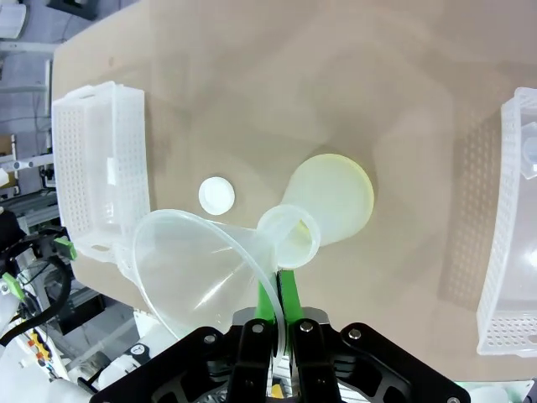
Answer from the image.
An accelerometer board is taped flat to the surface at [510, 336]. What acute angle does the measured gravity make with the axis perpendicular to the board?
~86°.
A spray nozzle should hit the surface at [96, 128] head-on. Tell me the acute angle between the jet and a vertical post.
~0°.
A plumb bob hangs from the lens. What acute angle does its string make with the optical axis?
~26°.
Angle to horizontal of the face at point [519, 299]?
~0°.
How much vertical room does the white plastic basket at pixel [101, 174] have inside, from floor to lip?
~3 inches.
